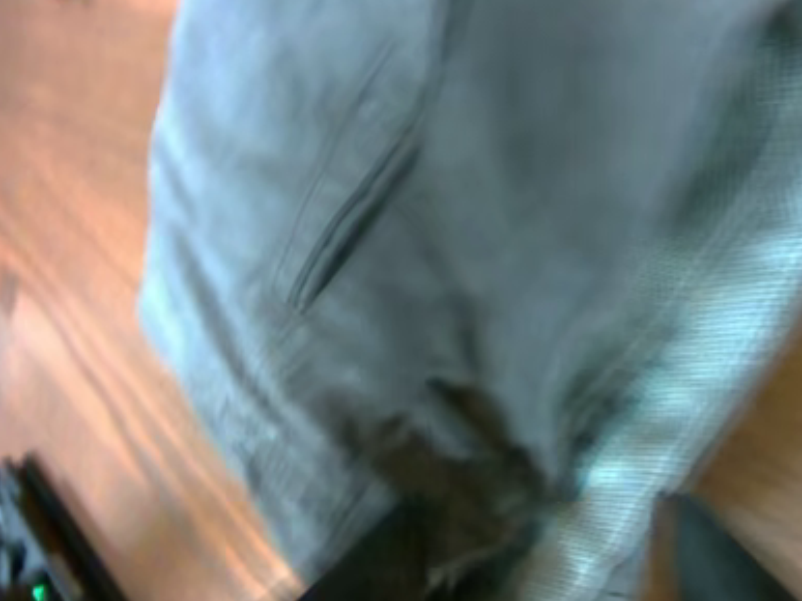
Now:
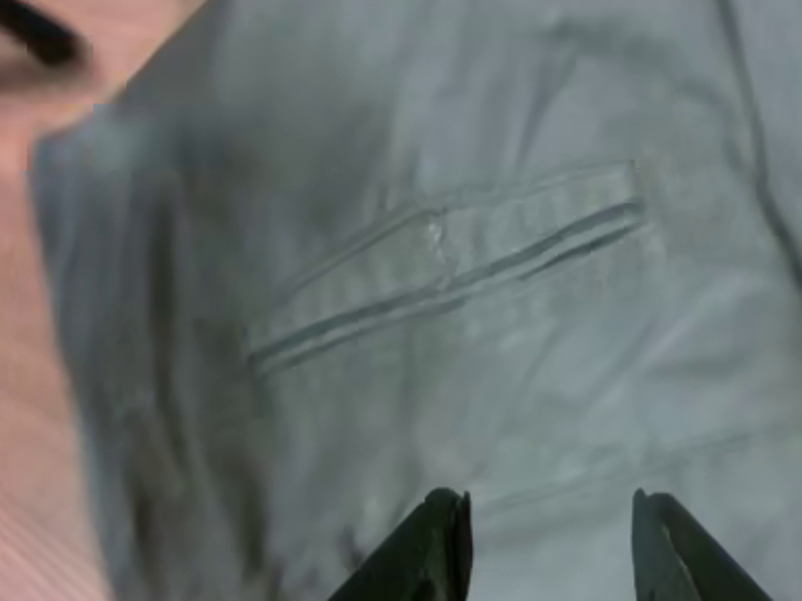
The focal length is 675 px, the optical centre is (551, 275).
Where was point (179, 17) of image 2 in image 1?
out of view
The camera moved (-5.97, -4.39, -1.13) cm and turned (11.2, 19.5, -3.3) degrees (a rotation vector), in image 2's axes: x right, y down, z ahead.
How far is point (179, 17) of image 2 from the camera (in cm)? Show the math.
In image 1: out of view, so can't triangulate
Depth ≈ 28.3 cm
